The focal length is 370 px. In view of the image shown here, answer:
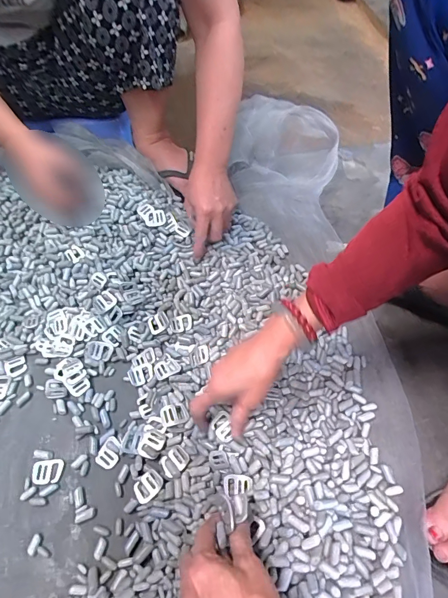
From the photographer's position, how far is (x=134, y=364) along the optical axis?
0.516 meters

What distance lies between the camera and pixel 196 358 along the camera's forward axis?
510 millimetres

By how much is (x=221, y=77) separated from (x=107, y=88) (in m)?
0.209

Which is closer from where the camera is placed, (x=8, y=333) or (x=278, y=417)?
(x=278, y=417)

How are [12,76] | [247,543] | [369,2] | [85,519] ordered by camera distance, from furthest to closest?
[369,2] > [12,76] > [85,519] > [247,543]

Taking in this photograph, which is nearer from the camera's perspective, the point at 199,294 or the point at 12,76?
the point at 199,294

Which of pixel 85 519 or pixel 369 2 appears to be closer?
pixel 85 519

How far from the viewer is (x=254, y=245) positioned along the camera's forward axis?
2.061 feet

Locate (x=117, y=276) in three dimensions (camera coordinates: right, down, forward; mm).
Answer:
(-163, -35, 570)

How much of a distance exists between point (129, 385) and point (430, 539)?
0.375 meters

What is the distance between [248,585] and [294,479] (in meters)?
0.140

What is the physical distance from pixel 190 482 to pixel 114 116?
0.689 metres

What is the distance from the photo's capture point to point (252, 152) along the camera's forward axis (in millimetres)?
677

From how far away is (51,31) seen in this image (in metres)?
0.562

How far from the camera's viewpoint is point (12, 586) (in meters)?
0.376

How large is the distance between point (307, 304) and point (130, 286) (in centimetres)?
30.1

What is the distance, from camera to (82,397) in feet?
1.592

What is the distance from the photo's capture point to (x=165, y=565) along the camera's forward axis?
381 mm

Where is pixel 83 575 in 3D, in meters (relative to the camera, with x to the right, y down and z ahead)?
(-0.144, 0.283, 0.381)

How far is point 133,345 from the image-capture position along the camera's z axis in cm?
53.0

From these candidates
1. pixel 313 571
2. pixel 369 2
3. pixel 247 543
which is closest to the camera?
pixel 247 543

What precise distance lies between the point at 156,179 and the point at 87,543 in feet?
1.872

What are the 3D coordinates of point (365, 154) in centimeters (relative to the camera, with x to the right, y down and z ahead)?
(28.9, -29.4, 75.8)
